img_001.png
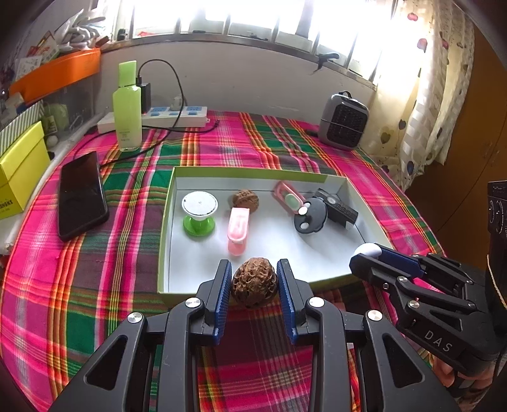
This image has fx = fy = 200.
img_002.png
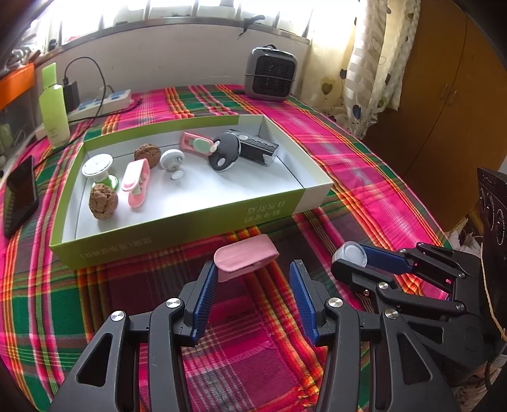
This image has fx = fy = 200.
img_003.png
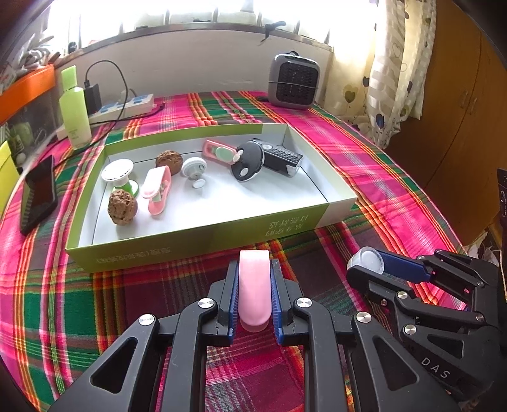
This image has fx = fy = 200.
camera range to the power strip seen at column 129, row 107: 0.296 m
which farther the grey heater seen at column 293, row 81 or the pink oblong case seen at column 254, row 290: The grey heater
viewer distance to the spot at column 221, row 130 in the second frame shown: 0.233 m
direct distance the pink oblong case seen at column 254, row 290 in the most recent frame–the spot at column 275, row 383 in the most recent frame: 0.067 m
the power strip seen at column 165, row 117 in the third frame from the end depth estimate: 0.329 m
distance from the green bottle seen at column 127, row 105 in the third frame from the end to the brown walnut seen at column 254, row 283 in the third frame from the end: 0.303 m
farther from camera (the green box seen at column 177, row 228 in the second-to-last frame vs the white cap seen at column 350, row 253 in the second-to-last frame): The white cap
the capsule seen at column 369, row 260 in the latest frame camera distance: 0.129 m
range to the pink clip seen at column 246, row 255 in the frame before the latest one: 0.120 m
